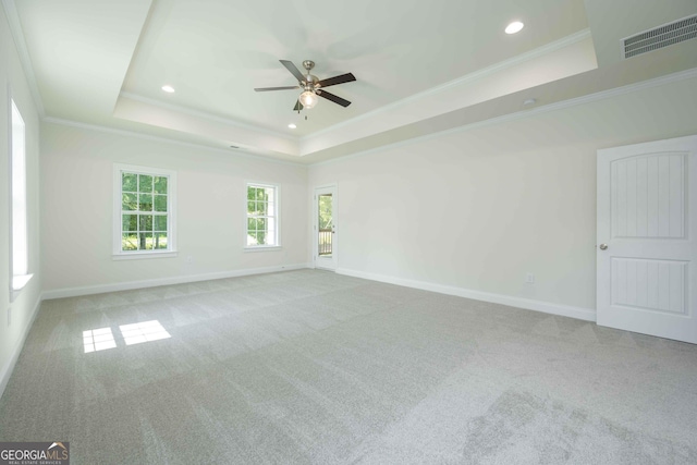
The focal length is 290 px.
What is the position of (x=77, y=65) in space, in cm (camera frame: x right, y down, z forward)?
(-273, -168, 295)

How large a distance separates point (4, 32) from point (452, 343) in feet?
14.5

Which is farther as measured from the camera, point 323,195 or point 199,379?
point 323,195

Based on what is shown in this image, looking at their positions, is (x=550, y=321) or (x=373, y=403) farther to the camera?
(x=550, y=321)

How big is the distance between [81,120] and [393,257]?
5.50 meters

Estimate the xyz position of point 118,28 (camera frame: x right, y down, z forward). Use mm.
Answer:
(-1928, -1704, 2445)

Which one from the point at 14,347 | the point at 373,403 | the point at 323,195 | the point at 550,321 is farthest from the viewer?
the point at 323,195

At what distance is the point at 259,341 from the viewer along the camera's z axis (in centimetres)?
284

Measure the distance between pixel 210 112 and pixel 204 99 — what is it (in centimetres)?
53

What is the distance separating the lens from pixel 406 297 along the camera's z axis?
455 centimetres

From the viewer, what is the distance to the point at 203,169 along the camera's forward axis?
5.75 m

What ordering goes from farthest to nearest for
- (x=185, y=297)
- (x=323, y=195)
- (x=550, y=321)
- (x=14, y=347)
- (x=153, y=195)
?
1. (x=323, y=195)
2. (x=153, y=195)
3. (x=185, y=297)
4. (x=550, y=321)
5. (x=14, y=347)

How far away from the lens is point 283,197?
704 centimetres

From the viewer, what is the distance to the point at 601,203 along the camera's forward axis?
10.9ft

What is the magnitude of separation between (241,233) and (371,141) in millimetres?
3381

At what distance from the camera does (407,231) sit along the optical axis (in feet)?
17.7

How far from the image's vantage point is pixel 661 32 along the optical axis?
2.37m

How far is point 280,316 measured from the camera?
11.9 feet

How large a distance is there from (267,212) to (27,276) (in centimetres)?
422

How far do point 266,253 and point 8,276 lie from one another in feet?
14.9

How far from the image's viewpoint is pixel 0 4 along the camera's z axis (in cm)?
207

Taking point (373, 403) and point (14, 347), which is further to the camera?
point (14, 347)

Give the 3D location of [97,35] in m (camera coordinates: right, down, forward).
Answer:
(-2.16, -1.70, 2.51)
